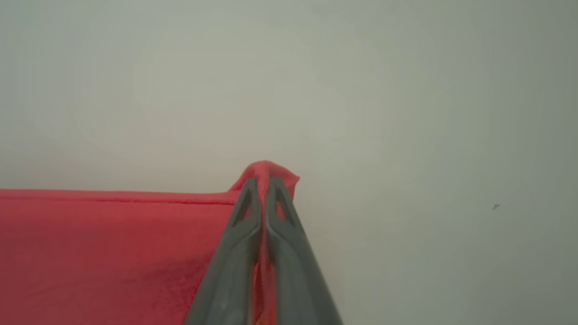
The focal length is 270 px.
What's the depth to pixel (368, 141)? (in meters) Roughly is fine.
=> About 0.20 m.
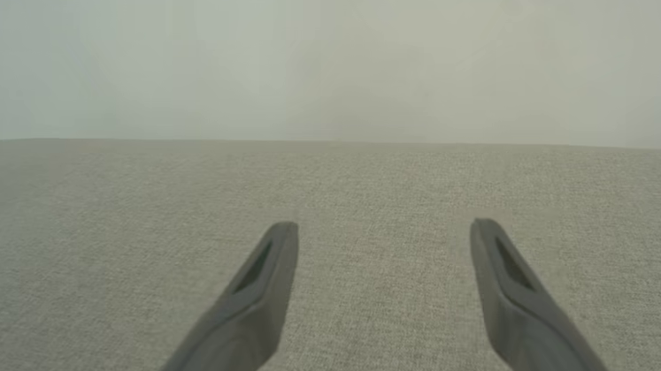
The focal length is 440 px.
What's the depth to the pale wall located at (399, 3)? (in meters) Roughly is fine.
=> About 0.47 m.
